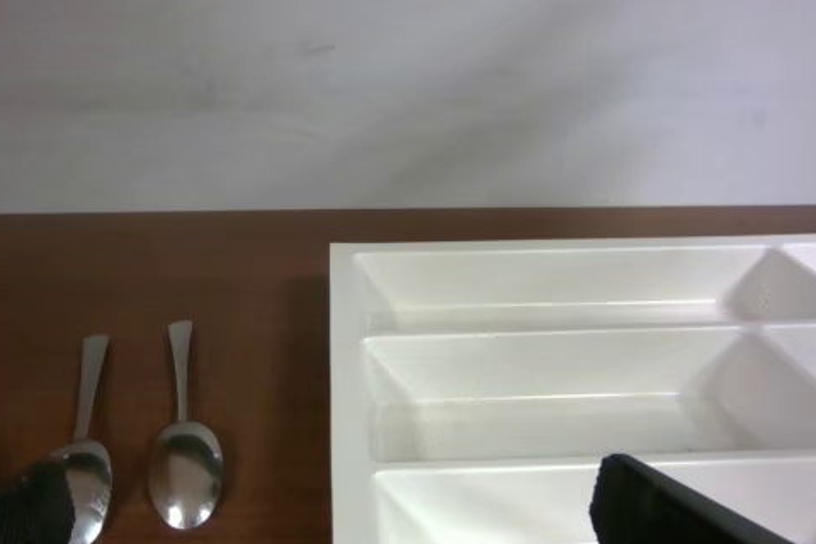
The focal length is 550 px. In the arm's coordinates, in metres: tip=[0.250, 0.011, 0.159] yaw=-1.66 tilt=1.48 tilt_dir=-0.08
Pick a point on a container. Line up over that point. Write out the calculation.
Container: at (352, 393)
Where the gripper would land: below the picture
Error right in the picture ≈ 0.005 m
Error up in the picture ≈ 0.158 m
Picture right, in the arm's axes = (cos(yaw), sin(yaw)) = (cos(-1.66), sin(-1.66)) = (-0.089, -0.996)
Picture up, in the arm's axes = (-sin(yaw), cos(yaw)) = (0.996, -0.089)
Move = error right × picture right + error up × picture up = 0.005 × (-0.089, -0.996) + 0.158 × (0.996, -0.089) = (0.157, -0.019) m
Goal = tip + move = (0.250, 0.011) + (0.157, -0.019) = (0.407, -0.008) m
Length of the move = √(0.157² + (-0.019)²) = 0.158 m
Already lined up (within 0.02 m)? 0.158 ≥ 0.02, so no
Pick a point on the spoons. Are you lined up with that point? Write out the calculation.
Spoons: at (186, 466)
Where the gripper would land: below the picture
Error right in the picture ≈ -0.085 m
Error up in the picture ≈ 0.142 m
Picture right, in the arm's axes = (cos(yaw), sin(yaw)) = (cos(-1.66), sin(-1.66)) = (-0.089, -0.996)
Picture up, in the arm's axes = (-sin(yaw), cos(yaw)) = (0.996, -0.089)
Move = error right × picture right + error up × picture up = -0.085 × (-0.089, -0.996) + 0.142 × (0.996, -0.089) = (0.149, 0.072) m
Goal = tip + move = (0.250, 0.011) + (0.149, 0.072) = (0.399, 0.083) m
Length of the move = √(0.149² + 0.072²) = 0.165 m
Lined up (within 0.02 m)? 0.165 ≥ 0.02, so no
